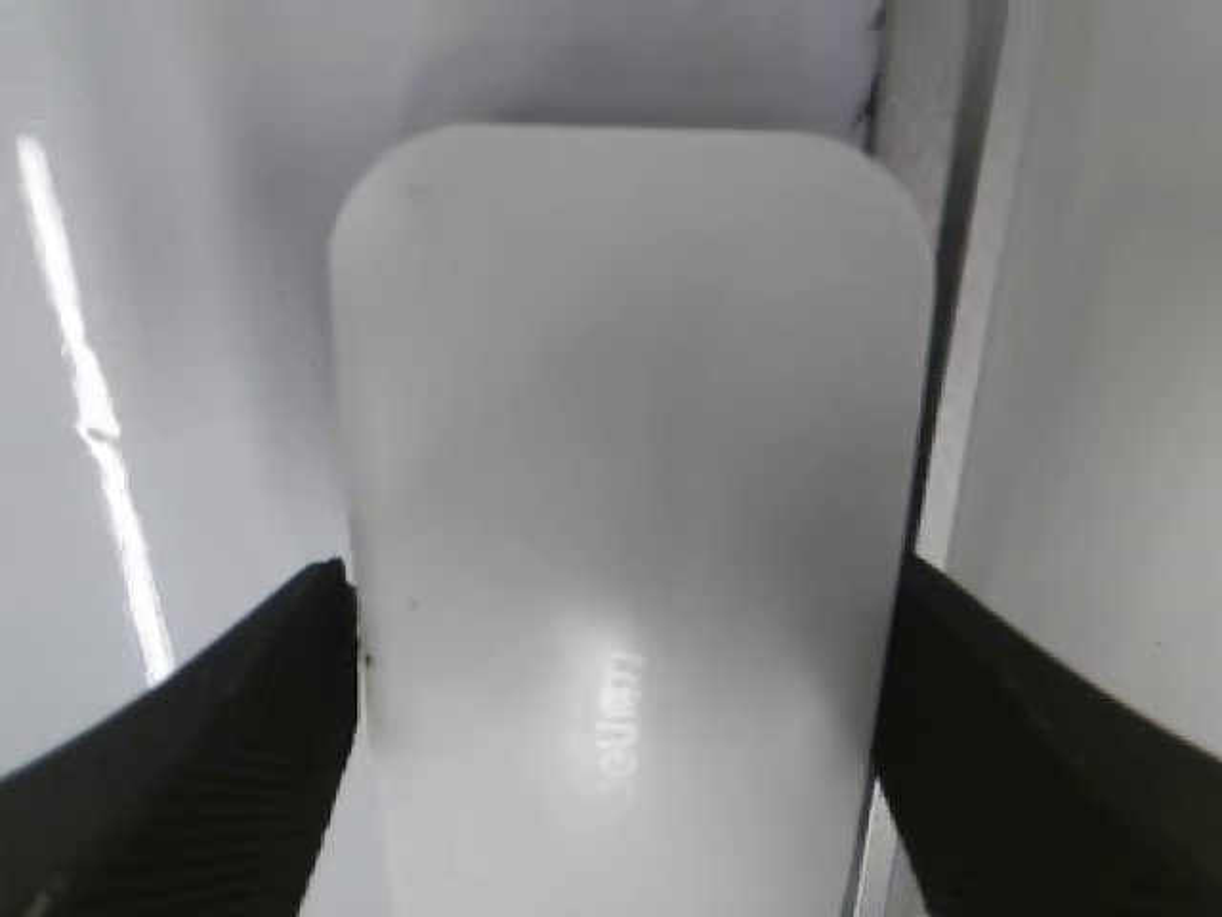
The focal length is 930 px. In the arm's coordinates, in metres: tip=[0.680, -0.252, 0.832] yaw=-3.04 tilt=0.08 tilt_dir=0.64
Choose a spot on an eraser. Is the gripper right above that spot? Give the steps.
Eraser: at (623, 595)
Where the gripper would land: (606, 620)
Error right in the image ≈ 0.002 m
Error up in the image ≈ 0.013 m
Image right, in the arm's axes = (cos(yaw), sin(yaw)) = (cos(-3.04), sin(-3.04)) = (-0.995, -0.101)
Image up, in the arm's axes = (-sin(yaw), cos(yaw)) = (0.101, -0.995)
Move = error right * image right + error up * image up = 0.002 * (-0.995, -0.101) + 0.013 * (0.101, -0.995) = (-0.001, -0.013) m
New position = tip + move = (0.680, -0.252) + (-0.001, -0.013) = (0.679, -0.265) m
Length of the move = sqrt((-0.001)^2 + (-0.013)^2) = 0.013 m
Lined up (within 0.02 m)? 0.013 < 0.02, so yes
